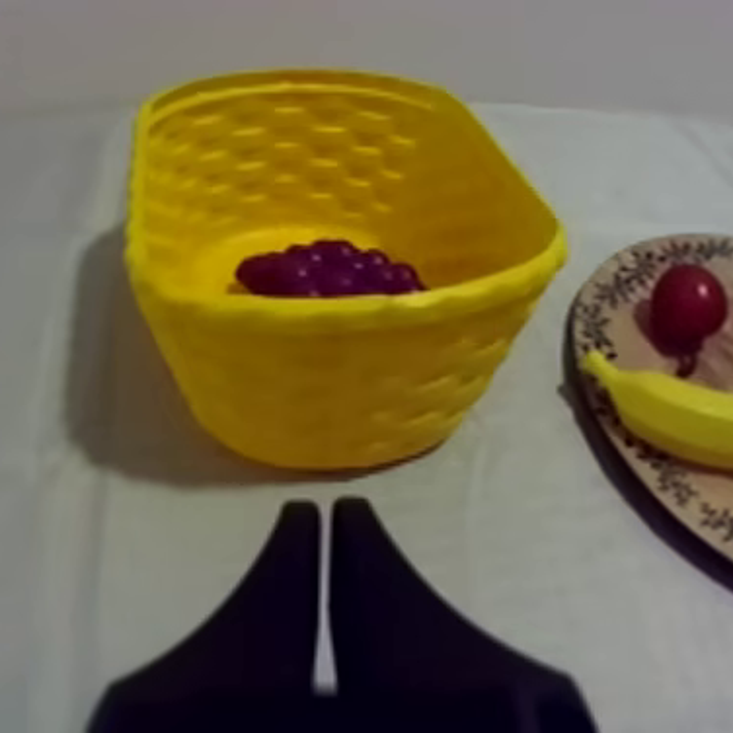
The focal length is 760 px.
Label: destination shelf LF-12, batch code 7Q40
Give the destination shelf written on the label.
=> LF-12
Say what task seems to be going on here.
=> Sorting toy fruit between a plate and a basket
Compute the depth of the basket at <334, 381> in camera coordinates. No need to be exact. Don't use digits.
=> thirty centimetres
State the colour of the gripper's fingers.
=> The gripper's fingers are black.
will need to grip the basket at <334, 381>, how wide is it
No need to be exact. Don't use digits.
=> eighteen centimetres
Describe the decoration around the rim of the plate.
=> The rim has a dark, leafy vine-like pattern.
